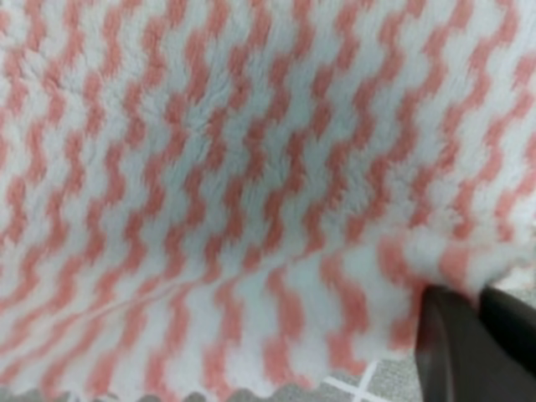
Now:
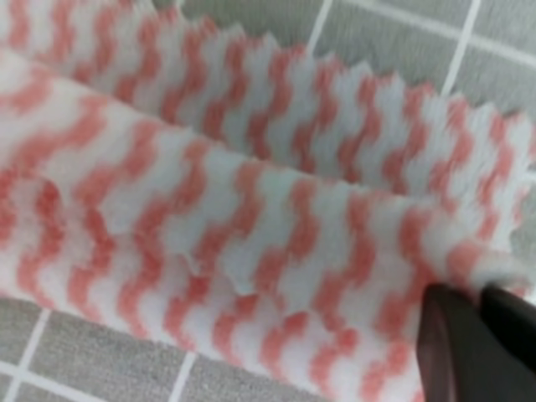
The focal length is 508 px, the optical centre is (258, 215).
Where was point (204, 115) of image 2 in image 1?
out of view
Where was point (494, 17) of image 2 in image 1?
out of view
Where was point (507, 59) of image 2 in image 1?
out of view
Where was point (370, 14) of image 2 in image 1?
out of view
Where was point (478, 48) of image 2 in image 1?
out of view
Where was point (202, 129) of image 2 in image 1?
out of view
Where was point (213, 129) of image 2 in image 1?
out of view
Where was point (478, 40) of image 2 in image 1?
out of view
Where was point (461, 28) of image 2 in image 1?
out of view
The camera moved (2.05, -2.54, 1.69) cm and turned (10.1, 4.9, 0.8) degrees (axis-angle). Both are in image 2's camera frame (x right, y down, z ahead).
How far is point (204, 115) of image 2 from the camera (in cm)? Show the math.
Match in image 1: out of view, so can't triangulate
Depth by eye ≈ 18.2 cm
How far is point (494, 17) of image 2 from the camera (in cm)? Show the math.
Match in image 1: out of view, so can't triangulate
Depth by eye ≈ 18.8 cm
